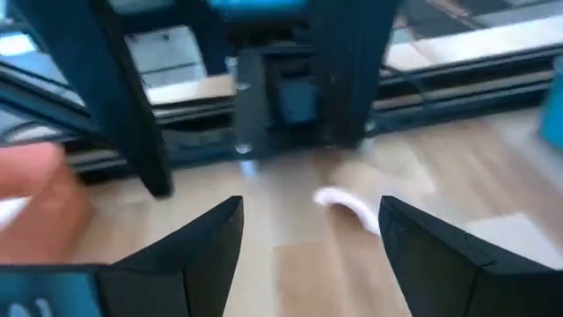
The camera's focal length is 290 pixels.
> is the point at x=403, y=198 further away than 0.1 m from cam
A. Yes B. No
A
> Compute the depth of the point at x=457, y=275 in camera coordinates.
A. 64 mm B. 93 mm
A
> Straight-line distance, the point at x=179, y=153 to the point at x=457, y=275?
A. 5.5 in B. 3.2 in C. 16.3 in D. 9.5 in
D
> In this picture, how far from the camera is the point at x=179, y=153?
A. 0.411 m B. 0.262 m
B
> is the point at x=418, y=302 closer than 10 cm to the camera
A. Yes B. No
A
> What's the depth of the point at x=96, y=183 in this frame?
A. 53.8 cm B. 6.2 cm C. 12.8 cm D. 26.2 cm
D
